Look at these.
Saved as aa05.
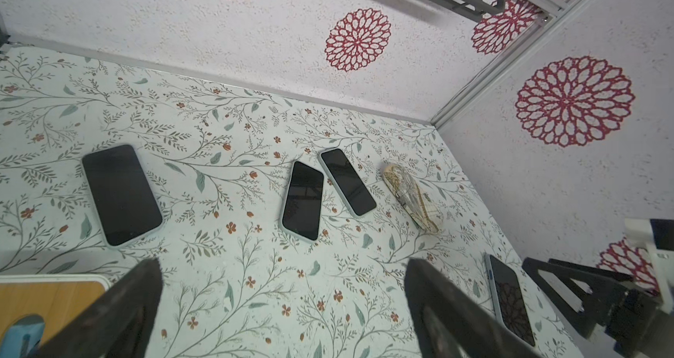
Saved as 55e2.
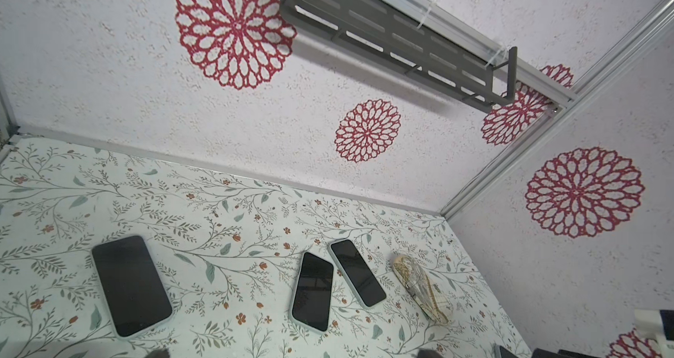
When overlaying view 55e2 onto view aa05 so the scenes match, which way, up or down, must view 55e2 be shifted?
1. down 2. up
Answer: 2
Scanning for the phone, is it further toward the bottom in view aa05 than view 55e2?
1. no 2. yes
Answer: 1
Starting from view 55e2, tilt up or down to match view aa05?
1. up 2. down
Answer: 2
